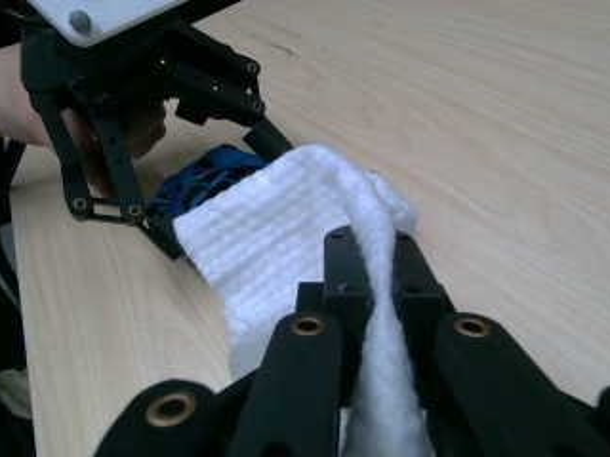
> How far is the white wipe at pixel (283, 237) from me, looking through this camera?
The white wipe at pixel (283, 237) is at a depth of 12.1 cm.
> Which one is deeper in the image, the spot at (126, 59) or the spot at (300, 37)?
Of the spot at (300, 37) and the spot at (126, 59), the more distant from the viewpoint is the spot at (300, 37).
> the spot at (48, 115) further from lens than the spot at (199, 189)
(Y/N)
N
> how far away is the spot at (61, 73) from the white wipe at pixel (283, 237)
The real-world distance between the white wipe at pixel (283, 237) and the spot at (61, 73) is approximately 14.0 cm.
